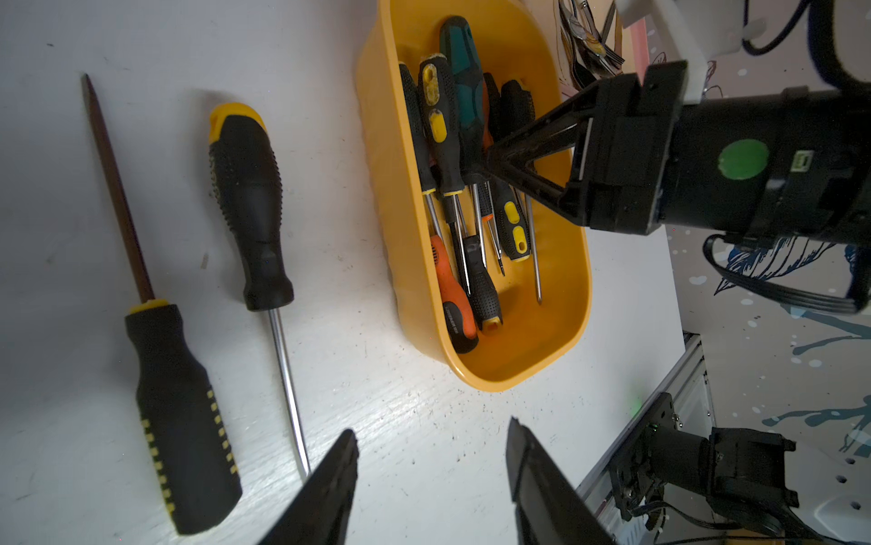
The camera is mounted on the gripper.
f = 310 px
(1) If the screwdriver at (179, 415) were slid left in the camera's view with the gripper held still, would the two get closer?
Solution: no
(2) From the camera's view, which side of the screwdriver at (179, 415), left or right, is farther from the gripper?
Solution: left
